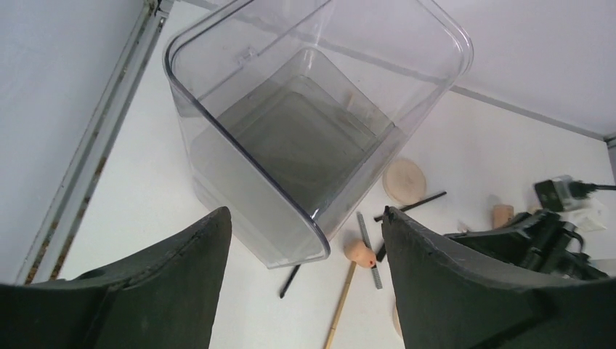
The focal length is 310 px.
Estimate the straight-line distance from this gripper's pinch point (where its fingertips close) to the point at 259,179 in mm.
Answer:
65

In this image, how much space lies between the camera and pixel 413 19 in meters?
0.32

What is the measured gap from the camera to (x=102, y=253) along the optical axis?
1.440 ft

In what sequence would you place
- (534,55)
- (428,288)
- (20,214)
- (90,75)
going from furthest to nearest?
(534,55)
(90,75)
(20,214)
(428,288)

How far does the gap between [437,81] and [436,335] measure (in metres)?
0.32

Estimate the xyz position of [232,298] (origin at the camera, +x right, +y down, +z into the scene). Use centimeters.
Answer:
(-11.6, 18.4, 46.7)

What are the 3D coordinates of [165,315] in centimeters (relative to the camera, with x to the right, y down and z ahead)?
(-3.8, 3.7, 8.1)

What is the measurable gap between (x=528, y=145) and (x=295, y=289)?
0.65 metres

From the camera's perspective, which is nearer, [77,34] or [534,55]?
[77,34]

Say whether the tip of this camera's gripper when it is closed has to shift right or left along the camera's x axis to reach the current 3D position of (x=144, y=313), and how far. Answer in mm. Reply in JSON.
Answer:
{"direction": "left", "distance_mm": 36}

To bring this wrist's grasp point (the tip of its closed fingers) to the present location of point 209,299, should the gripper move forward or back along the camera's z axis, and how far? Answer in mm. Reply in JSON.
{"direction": "back", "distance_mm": 34}

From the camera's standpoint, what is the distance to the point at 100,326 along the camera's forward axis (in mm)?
57

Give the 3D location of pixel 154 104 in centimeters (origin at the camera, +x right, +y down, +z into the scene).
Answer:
(-26.3, -12.1, 52.5)

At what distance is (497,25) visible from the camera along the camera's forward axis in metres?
0.58

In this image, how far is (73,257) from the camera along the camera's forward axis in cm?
42.8

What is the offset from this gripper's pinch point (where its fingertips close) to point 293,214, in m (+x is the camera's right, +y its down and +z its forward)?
(-0.009, 0.008, 0.060)

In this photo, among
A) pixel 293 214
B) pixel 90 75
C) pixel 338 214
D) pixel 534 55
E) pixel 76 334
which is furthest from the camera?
pixel 534 55

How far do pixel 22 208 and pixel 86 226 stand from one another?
0.08 m

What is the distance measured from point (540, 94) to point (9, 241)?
102.6 centimetres

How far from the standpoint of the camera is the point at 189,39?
0.690 ft

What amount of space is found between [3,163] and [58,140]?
10.1 centimetres

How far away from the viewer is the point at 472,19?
1.884ft

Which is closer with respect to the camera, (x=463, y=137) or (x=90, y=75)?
(x=90, y=75)

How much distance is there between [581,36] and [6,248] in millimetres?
984

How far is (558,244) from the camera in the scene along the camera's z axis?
335 millimetres

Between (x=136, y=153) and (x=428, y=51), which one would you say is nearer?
(x=428, y=51)

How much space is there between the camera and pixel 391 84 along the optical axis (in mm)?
405
